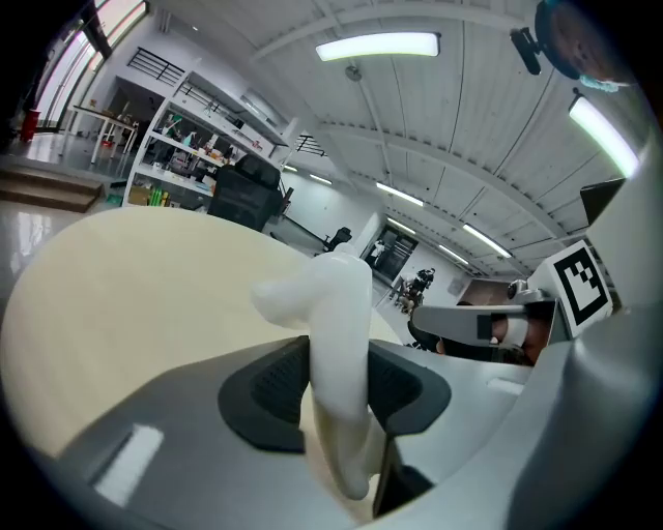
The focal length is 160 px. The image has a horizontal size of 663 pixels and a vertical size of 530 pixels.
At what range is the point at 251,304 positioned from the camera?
31.3cm

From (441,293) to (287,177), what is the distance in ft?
24.127

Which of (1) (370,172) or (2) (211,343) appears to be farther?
(1) (370,172)

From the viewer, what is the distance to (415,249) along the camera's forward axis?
207.53 inches

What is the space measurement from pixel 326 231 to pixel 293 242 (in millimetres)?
1522

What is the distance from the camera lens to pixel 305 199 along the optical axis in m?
5.509

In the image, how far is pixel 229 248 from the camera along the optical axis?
470 millimetres

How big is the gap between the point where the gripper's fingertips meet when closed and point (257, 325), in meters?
0.228

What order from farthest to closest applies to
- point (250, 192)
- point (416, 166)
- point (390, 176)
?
point (390, 176) → point (416, 166) → point (250, 192)

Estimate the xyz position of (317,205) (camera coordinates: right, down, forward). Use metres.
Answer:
(-0.428, -2.042, 5.413)

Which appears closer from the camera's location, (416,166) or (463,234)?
(416,166)

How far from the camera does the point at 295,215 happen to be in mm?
5752

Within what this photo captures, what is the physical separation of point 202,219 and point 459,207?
13.603 feet

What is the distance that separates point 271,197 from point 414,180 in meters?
3.285

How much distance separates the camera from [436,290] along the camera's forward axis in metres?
5.076

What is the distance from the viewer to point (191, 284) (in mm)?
250

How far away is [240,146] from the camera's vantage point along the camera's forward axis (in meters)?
1.878

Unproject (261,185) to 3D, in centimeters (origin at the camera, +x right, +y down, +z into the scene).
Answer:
(-50.9, -57.4, 105.0)

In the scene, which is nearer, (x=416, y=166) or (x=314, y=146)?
(x=416, y=166)

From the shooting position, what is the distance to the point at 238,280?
364 mm

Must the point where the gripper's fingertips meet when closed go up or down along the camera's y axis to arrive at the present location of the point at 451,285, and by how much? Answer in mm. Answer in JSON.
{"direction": "down", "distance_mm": 802}

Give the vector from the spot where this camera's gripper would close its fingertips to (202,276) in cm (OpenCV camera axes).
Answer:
(-28.8, -2.0, 17.8)

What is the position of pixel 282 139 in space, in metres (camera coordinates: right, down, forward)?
(-0.762, -1.994, 2.082)

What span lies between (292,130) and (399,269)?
5.066 metres

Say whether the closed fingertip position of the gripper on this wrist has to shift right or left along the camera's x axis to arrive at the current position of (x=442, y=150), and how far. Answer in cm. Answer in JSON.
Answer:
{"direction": "right", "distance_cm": 166.9}

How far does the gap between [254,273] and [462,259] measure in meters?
6.119

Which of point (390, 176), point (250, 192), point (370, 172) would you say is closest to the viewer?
point (250, 192)
